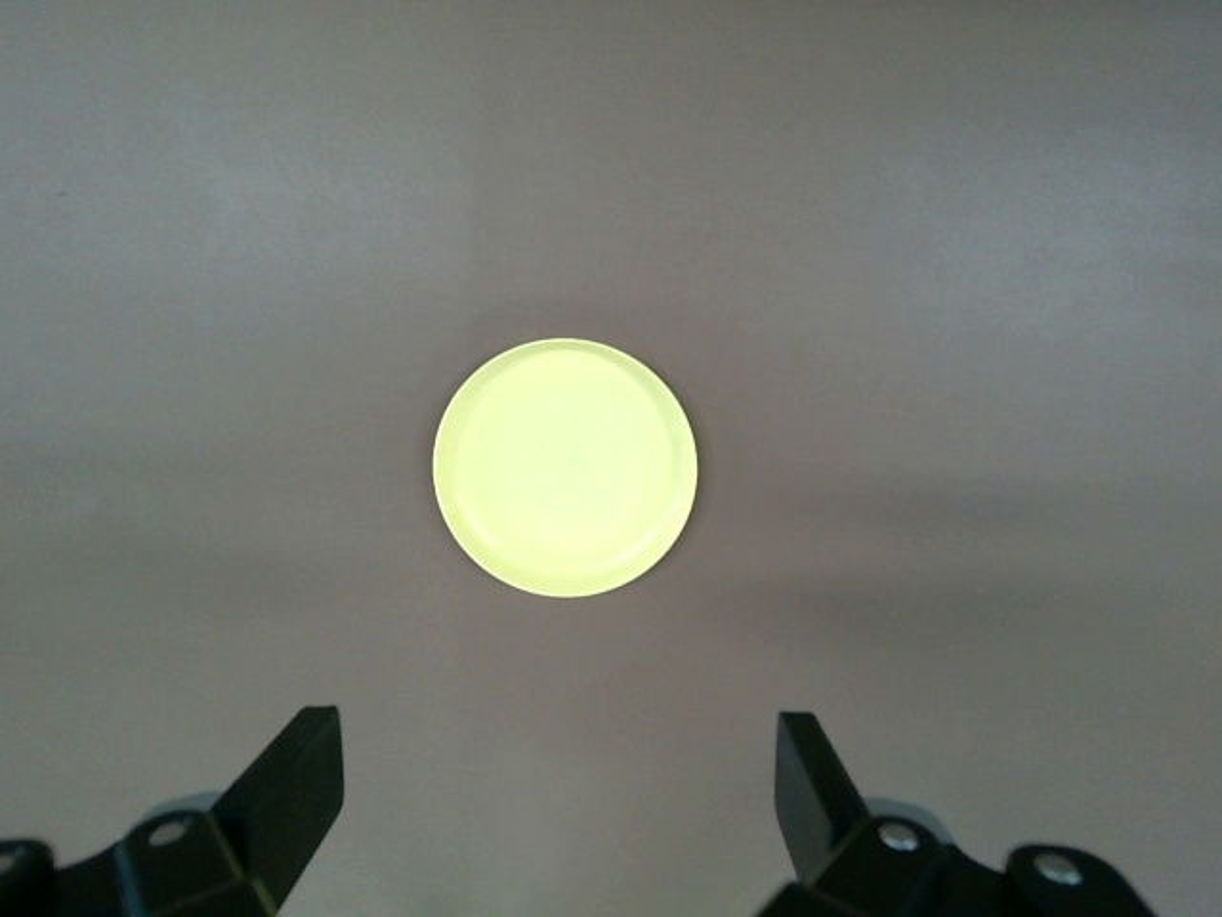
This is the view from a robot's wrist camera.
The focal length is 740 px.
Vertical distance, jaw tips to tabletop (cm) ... 36.8
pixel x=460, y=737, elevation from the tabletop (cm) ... 0.0
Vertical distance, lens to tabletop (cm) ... 51.7
